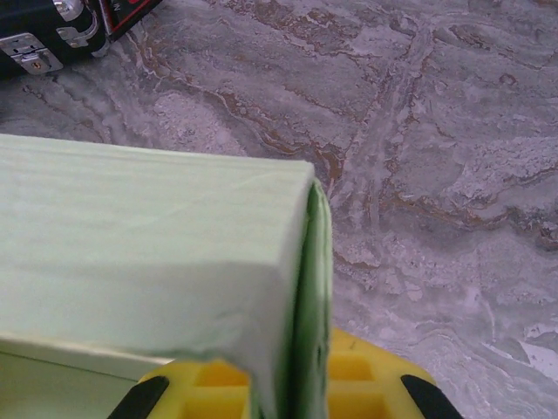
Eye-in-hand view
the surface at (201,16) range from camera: 30 cm.
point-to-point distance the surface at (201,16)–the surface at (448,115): 23 cm.
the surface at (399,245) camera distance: 27 cm.
